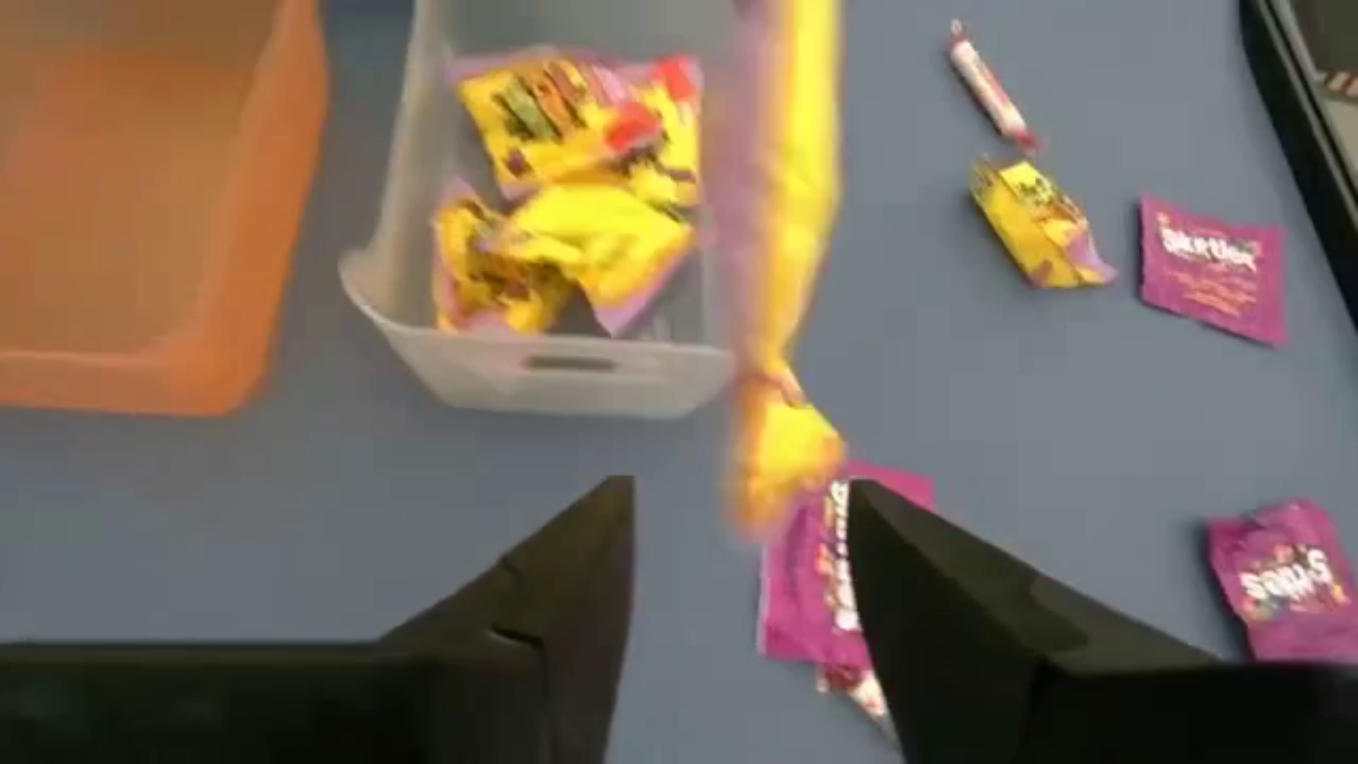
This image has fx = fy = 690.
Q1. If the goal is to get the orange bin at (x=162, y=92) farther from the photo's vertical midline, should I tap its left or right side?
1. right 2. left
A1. 1

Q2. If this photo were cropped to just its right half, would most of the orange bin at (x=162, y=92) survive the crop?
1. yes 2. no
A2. 2

